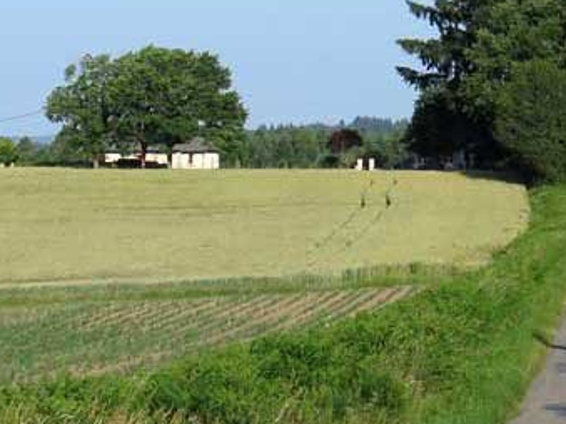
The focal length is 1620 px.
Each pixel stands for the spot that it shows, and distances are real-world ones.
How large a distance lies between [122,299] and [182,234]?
2176 centimetres

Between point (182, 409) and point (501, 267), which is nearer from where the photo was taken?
point (182, 409)

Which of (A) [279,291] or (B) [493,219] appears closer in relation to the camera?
(A) [279,291]

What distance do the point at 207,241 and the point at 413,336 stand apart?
4464cm

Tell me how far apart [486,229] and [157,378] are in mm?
54787

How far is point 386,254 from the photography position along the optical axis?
59.0 m

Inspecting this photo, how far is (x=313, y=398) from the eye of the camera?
1550 cm

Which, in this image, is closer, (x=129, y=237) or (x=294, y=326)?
(x=294, y=326)

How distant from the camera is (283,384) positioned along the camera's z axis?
49.9 feet

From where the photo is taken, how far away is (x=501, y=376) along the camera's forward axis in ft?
69.3

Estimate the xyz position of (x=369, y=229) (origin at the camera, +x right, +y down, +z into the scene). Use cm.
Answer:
(365, 74, 6873)

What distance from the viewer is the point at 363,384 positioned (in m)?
16.7

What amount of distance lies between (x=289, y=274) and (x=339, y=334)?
32.9 m

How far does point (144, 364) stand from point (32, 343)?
5481 millimetres

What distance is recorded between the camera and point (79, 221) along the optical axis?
72707 millimetres

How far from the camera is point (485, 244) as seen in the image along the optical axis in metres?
61.4

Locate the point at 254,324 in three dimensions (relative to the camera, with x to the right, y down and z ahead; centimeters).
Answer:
(-63, 248, 3570)

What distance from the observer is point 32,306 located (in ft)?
140

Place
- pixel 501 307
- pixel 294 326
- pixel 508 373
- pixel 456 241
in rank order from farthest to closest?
pixel 456 241, pixel 294 326, pixel 501 307, pixel 508 373

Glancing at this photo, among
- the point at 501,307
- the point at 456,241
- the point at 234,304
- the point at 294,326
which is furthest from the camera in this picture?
the point at 456,241

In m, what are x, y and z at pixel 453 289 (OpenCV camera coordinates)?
(2.70, 1.23, 26.00)

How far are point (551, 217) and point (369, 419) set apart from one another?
5412 cm

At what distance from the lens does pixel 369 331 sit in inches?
749
